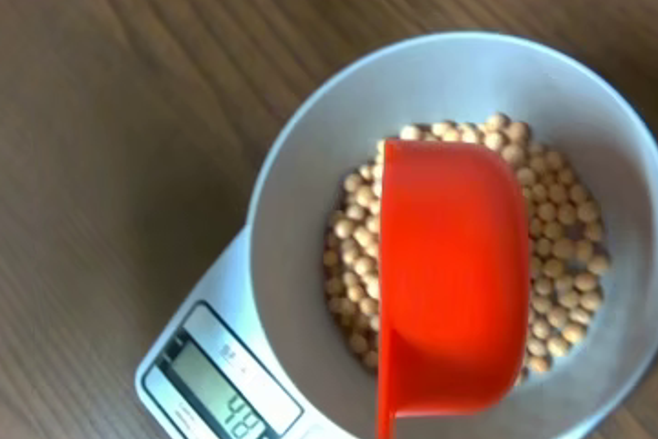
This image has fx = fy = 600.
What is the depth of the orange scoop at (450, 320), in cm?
10.8
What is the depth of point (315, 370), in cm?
18.4
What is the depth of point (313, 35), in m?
0.266
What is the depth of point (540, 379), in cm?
19.1
